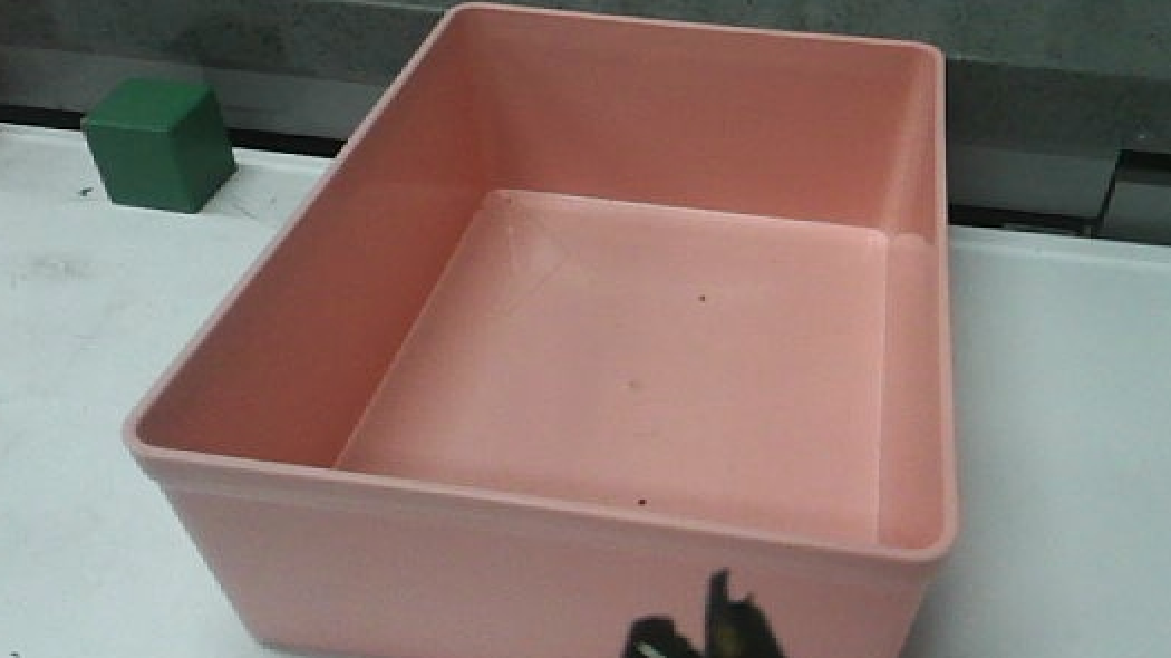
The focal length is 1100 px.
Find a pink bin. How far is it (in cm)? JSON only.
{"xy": [589, 340], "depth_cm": 50.7}
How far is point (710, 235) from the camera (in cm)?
57.3
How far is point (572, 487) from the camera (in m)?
0.439
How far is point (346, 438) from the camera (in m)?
0.453
